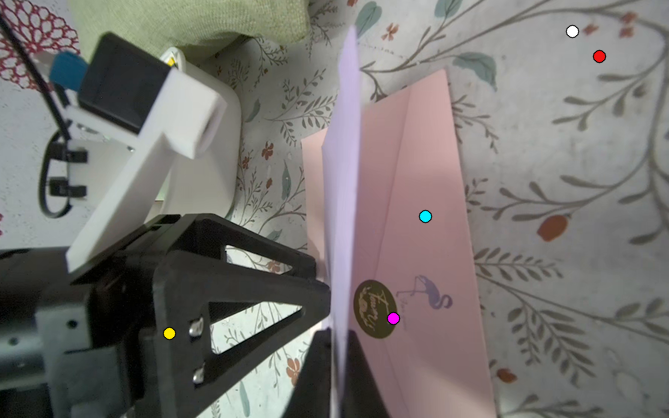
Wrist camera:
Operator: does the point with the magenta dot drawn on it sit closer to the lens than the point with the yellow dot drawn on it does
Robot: No.
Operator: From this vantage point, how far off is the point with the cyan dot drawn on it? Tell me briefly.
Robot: The camera is 13.4 centimetres from the point with the cyan dot drawn on it.
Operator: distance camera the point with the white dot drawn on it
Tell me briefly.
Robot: 10.2 centimetres, roughly.
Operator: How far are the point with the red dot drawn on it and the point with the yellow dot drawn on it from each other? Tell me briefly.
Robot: That's roughly 18.9 centimetres.
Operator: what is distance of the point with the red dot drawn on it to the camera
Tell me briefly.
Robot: 9.7 centimetres.
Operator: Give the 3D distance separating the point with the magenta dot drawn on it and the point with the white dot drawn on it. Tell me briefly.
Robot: About 14.6 centimetres, straight-line.
